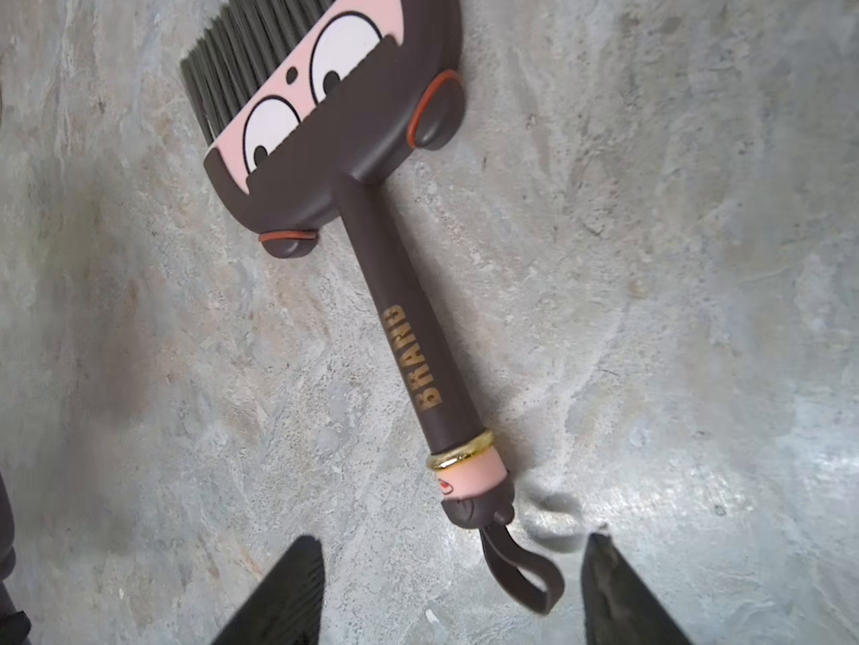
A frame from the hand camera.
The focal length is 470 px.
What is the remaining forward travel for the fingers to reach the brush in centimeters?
~16.2 cm.

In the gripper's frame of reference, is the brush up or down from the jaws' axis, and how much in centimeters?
Up 8.1 cm.

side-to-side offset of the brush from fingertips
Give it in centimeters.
Left 4.8 cm.

